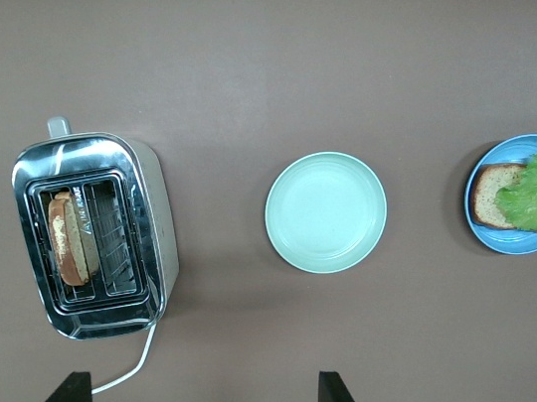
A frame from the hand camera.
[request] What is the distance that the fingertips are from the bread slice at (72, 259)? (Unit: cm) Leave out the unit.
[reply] 30.1
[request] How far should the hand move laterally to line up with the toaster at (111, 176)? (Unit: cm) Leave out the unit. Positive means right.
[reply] -12.7
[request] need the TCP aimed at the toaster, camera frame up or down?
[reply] up
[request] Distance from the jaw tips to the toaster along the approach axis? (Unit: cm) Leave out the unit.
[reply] 28.7
